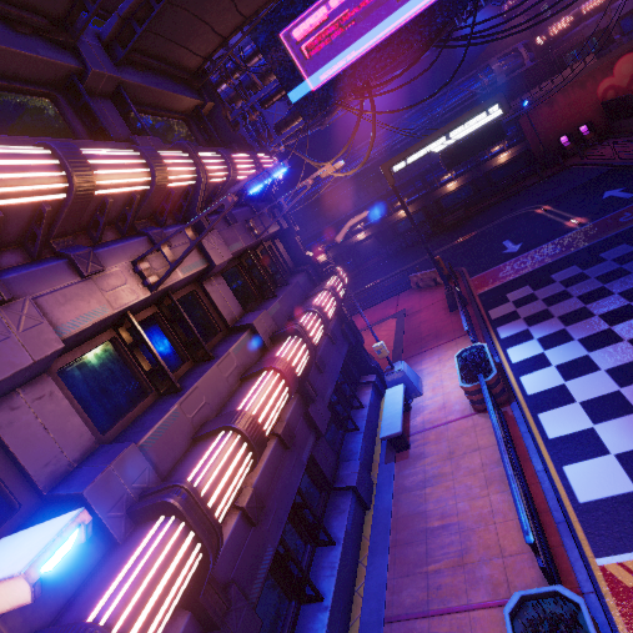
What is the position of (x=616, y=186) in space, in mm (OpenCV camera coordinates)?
(16415, -7208, 21841)

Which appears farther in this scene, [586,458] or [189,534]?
[586,458]

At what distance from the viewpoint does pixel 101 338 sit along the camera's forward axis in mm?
6271

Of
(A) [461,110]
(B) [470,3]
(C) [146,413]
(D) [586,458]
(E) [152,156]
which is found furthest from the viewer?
(A) [461,110]

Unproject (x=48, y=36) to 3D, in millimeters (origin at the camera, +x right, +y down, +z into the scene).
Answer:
(-5089, -5309, 7058)

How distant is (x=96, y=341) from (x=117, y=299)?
2.40ft

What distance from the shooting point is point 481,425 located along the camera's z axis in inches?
420

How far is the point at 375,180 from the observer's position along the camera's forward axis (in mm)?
43162

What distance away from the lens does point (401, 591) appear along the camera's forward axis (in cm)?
791

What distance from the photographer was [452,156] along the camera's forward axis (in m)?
16.1

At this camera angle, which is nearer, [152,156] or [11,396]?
[11,396]

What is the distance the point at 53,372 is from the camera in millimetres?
5413

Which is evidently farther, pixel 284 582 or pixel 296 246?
pixel 296 246

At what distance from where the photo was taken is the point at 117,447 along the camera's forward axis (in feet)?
17.3

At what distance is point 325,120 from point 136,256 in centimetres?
1554

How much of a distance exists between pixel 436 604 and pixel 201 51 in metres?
14.4

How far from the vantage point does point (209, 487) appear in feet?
17.0

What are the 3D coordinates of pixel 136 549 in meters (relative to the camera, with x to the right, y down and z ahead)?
(-1.91, 2.44, 4.37)

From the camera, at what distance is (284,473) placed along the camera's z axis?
8.01 meters

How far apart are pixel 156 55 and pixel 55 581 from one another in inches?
443

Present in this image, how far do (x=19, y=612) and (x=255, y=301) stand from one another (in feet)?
25.7

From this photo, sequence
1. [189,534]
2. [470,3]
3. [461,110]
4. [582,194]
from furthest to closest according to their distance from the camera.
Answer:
[461,110]
[582,194]
[470,3]
[189,534]

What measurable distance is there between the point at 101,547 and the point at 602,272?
16630mm
